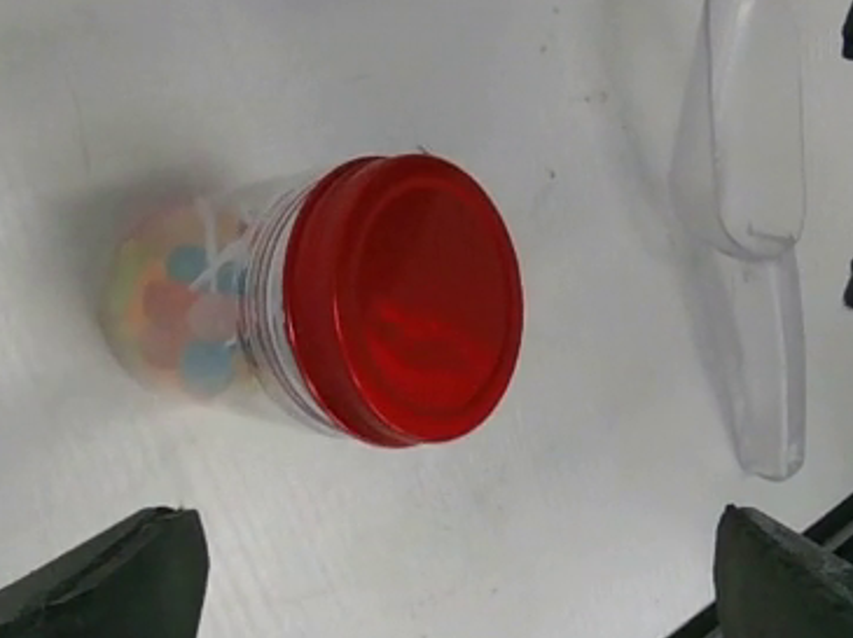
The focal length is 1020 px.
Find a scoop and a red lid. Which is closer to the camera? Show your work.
Scoop: at (737, 153), depth ≈ 40.0 cm
Red lid: at (405, 314), depth ≈ 21.3 cm
Comparison: 21.3 < 40.0
Closer to the camera: red lid
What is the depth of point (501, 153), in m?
0.383
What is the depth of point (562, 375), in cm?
41.1
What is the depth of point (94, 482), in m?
0.304
